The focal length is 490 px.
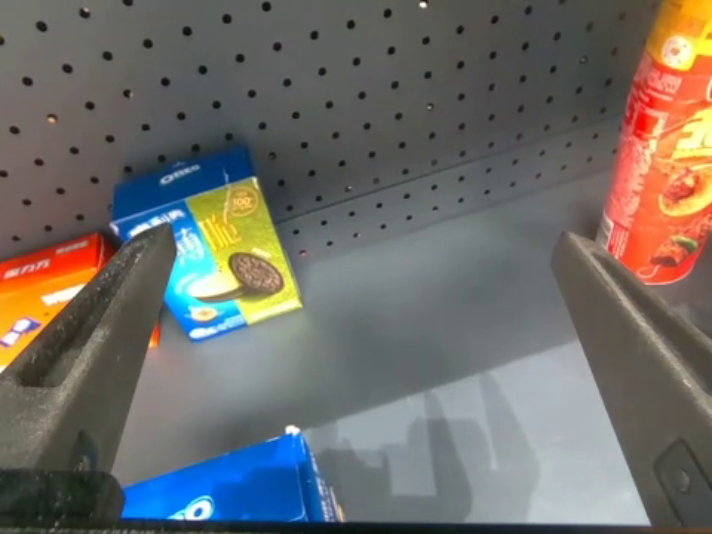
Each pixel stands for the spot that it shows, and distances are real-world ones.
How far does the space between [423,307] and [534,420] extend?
0.119m

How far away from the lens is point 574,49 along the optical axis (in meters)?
0.378

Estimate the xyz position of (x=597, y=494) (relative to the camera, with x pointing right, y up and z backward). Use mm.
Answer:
(137, -130, -283)

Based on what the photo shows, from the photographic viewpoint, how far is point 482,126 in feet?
1.313

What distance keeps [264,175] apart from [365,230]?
108mm

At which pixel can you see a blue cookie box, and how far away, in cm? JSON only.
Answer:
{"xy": [235, 490], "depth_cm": 16.4}

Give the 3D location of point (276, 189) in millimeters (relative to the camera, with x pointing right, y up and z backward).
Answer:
(-64, 62, -382)

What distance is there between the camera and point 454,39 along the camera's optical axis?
345mm

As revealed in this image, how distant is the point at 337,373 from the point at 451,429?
9.1 centimetres

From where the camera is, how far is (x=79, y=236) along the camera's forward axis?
354 millimetres

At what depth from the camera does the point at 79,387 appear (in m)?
0.074

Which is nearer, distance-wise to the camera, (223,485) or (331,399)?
(223,485)

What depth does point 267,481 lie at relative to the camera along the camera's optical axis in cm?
16.5

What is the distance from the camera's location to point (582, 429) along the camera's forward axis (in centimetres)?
31.2

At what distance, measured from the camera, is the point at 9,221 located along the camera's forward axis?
330mm

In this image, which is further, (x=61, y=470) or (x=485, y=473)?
(x=485, y=473)

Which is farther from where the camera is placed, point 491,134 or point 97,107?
point 491,134

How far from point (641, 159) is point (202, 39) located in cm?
29.9
